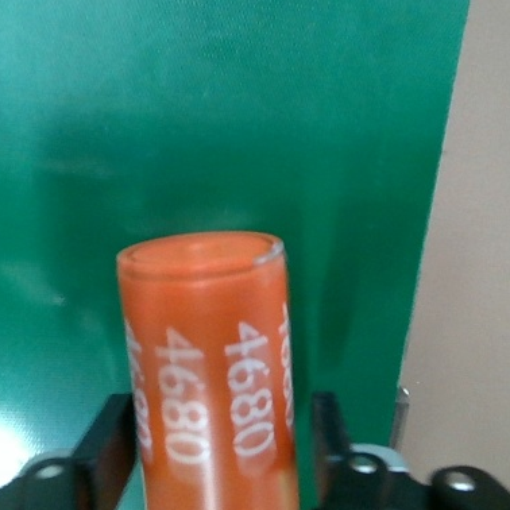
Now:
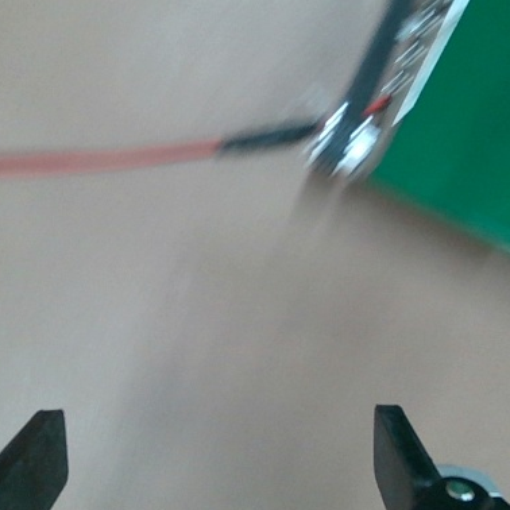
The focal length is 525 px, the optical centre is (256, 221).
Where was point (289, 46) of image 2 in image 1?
out of view
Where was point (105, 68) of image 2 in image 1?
out of view
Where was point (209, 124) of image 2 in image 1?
out of view
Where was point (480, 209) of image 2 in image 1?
out of view
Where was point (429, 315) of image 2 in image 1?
out of view
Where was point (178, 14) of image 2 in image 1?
out of view
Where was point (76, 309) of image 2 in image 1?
out of view
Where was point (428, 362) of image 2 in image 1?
out of view
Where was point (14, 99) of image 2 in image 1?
out of view
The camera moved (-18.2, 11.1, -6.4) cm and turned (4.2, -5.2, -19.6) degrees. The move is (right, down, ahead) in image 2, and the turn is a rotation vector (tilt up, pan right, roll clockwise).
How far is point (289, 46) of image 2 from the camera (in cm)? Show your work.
In image 1: out of view, so can't triangulate
Depth: about 29.4 cm
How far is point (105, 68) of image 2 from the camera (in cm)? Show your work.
In image 1: out of view, so can't triangulate
Depth: about 29.5 cm
